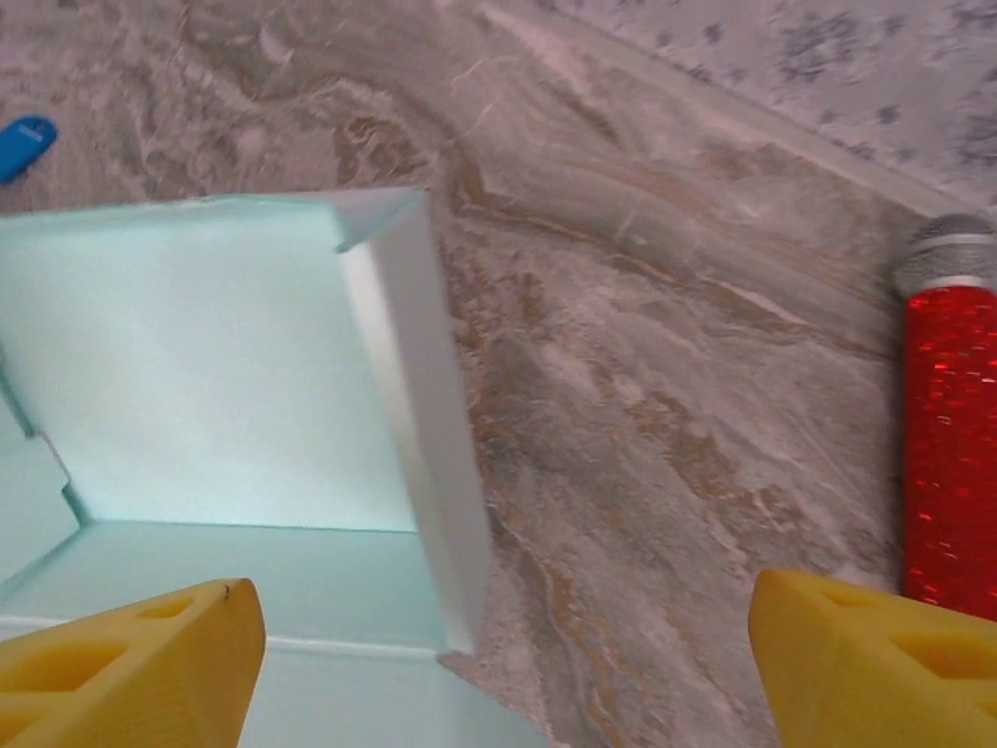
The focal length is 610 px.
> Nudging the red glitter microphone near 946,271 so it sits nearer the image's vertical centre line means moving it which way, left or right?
Left
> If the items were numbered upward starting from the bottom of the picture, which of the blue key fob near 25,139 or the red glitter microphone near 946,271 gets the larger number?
The blue key fob
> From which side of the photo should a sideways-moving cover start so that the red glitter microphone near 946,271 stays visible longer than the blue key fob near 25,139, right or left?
Left
